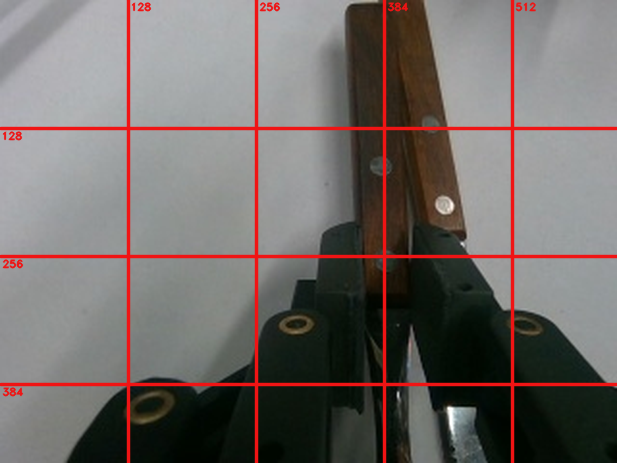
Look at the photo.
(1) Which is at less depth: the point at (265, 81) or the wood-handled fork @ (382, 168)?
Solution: wood-handled fork @ (382, 168)
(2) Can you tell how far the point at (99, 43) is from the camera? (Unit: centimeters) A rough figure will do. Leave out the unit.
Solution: 14
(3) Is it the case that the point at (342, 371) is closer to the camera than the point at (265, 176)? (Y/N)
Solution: Y.
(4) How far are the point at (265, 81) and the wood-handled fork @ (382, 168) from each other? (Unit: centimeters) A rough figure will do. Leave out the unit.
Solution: 6
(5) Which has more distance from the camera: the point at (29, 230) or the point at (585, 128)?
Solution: point at (585, 128)
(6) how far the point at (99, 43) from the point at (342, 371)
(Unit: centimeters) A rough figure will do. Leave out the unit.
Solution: 13
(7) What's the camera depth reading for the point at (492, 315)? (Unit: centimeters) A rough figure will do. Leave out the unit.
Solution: 7
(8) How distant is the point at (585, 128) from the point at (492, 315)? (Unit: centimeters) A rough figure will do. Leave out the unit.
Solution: 12
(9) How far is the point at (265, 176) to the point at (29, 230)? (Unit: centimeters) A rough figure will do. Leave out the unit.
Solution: 6
